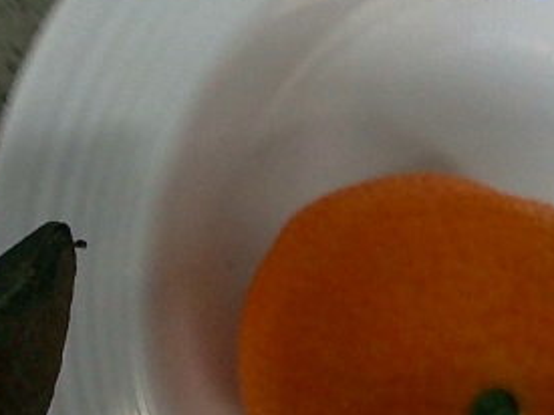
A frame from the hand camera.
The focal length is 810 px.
the point at 184,105 camera distance	6 inches
range the point at 277,61 to the point at 456,140	2 inches
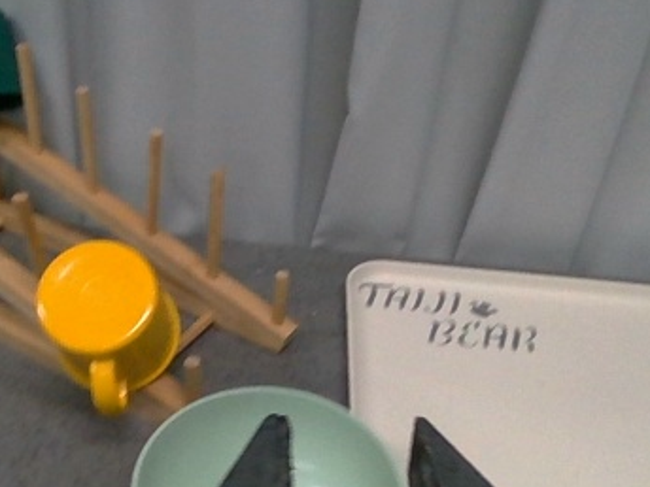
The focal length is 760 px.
the point at 579,27 camera distance	22 inches
range the point at 579,27 to the point at 208,29	10 inches
